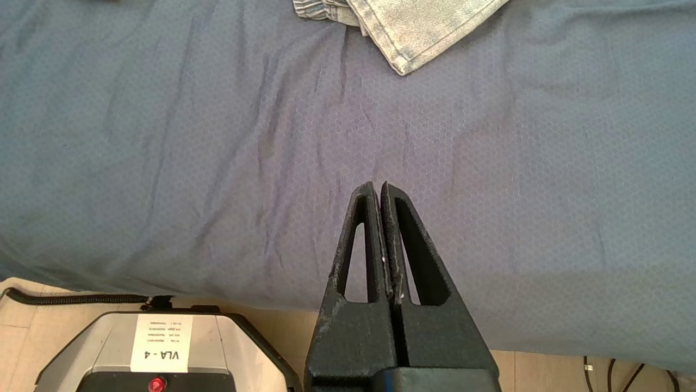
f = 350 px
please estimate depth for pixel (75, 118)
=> 347 millimetres
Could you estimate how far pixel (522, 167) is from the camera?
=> 301 millimetres
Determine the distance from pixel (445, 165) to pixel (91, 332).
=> 746 millimetres
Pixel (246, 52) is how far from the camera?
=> 345 millimetres
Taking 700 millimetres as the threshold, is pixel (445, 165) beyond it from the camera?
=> No
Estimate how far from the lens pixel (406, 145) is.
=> 312 millimetres
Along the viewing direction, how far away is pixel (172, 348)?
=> 652 millimetres
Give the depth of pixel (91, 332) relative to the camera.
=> 670 millimetres
